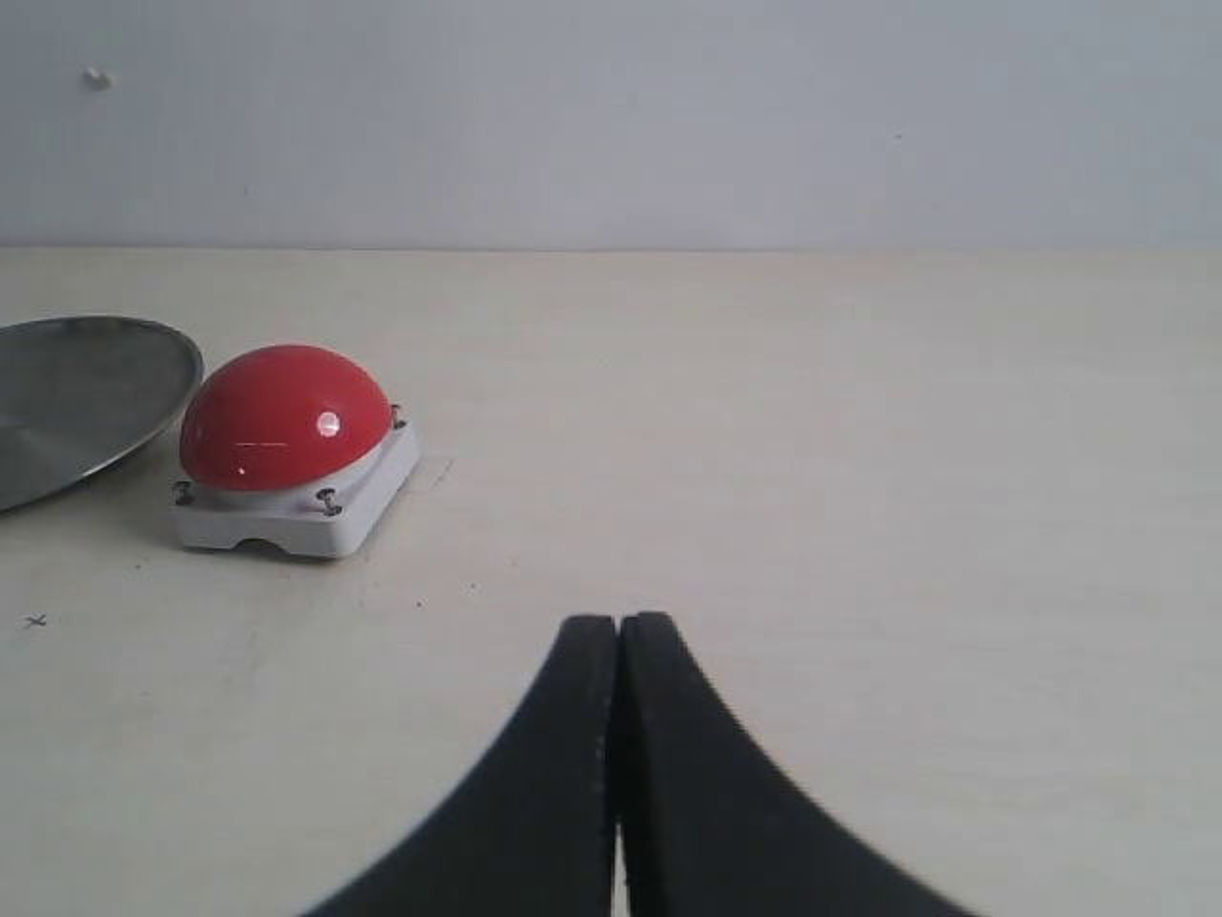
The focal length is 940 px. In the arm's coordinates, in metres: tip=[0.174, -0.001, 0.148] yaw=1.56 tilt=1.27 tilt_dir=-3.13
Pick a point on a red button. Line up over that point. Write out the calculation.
Red button: at (289, 417)
Where the gripper would land: below the image
Error right in the image ~ -0.141 m
Error up in the image ~ 0.242 m
Image right, in the arm's axes = (cos(yaw), sin(yaw)) = (cos(1.56), sin(1.56)) = (0.011, 1.000)
Image up, in the arm's axes = (-sin(yaw), cos(yaw)) = (-1.000, 0.011)
Move = error right * image right + error up * image up = -0.141 * (0.011, 1.000) + 0.242 * (-1.000, 0.011) = (-0.244, -0.138) m
Goal = tip + move = (0.174, -0.001) + (-0.244, -0.138) = (-0.070, -0.139) m
Distance to move = sqrt((-0.244)**2 + (-0.138)**2) = 0.280 m
Lined up already (within 0.02 m)? 0.280 >= 0.02, so no
